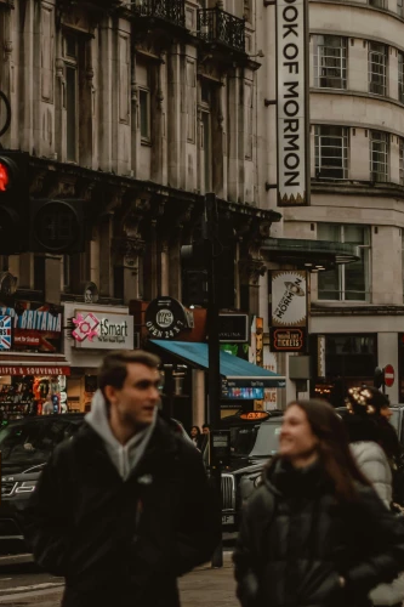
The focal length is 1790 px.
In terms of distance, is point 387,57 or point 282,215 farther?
point 387,57

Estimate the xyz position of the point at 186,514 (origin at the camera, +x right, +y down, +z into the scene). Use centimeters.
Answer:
(-6, 77, 654)

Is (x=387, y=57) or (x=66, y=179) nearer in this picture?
(x=66, y=179)

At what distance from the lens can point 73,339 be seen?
121 feet

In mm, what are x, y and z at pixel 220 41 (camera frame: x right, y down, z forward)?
(439, -6316, 43137)

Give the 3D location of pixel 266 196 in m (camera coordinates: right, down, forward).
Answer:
(1.71, -2.86, 47.62)

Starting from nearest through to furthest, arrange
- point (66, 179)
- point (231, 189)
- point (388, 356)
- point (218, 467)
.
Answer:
point (218, 467)
point (66, 179)
point (231, 189)
point (388, 356)

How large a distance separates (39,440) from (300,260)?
27480 mm

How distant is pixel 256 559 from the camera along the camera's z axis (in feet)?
21.0

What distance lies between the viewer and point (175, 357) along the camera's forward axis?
38887mm

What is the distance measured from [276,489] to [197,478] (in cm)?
33

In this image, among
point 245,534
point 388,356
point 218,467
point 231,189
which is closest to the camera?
point 245,534

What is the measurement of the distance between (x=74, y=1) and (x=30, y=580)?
20420 millimetres

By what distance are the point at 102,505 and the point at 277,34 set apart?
40122 millimetres

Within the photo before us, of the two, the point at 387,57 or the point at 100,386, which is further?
the point at 387,57

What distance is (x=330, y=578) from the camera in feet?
20.6

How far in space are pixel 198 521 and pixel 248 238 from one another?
3935 cm

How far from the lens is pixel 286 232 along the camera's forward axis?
55.7m

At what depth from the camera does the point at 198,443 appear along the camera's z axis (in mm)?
26591

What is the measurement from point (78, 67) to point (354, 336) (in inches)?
921

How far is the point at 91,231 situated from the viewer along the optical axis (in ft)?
125

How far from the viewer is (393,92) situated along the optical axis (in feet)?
196

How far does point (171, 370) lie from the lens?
36986mm
